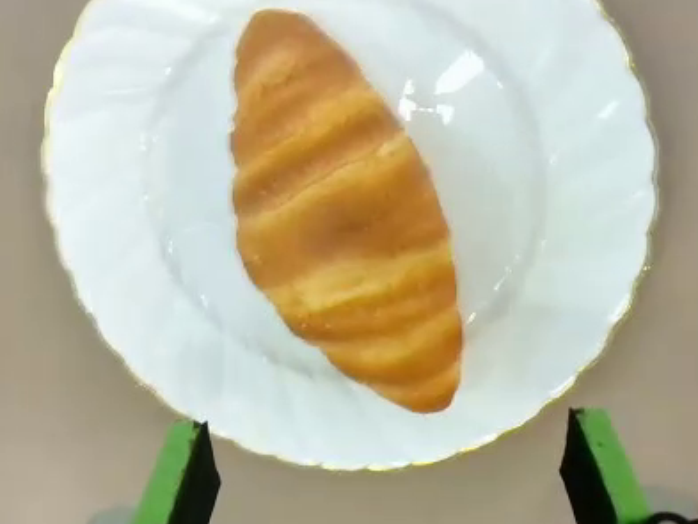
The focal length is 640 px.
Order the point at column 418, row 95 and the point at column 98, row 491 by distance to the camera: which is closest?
The point at column 418, row 95
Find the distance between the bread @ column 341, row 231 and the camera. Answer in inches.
7.3 in
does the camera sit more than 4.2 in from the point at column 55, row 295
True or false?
True
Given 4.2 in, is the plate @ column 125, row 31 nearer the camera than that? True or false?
False
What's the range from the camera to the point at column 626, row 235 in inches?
8.2 in
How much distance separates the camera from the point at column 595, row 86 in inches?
7.7 in
